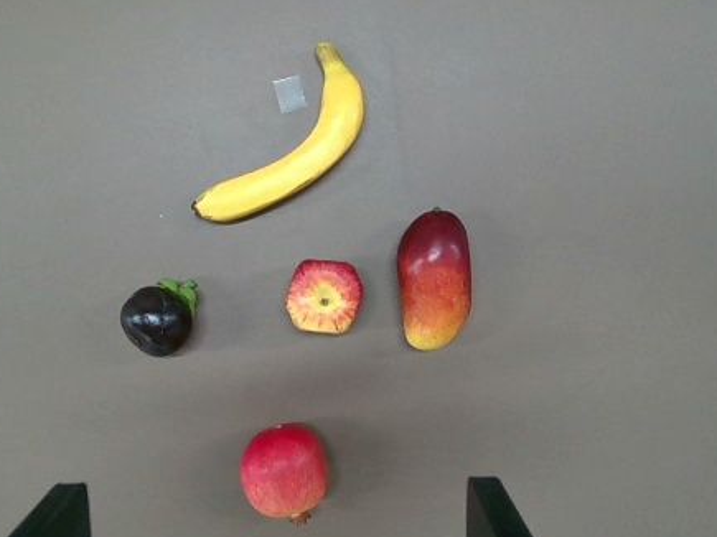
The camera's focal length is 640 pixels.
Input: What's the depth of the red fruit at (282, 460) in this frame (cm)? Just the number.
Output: 53
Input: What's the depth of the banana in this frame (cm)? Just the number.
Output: 56
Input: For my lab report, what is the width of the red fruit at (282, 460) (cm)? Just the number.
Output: 7
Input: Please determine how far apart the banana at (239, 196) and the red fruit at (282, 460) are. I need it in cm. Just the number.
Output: 23
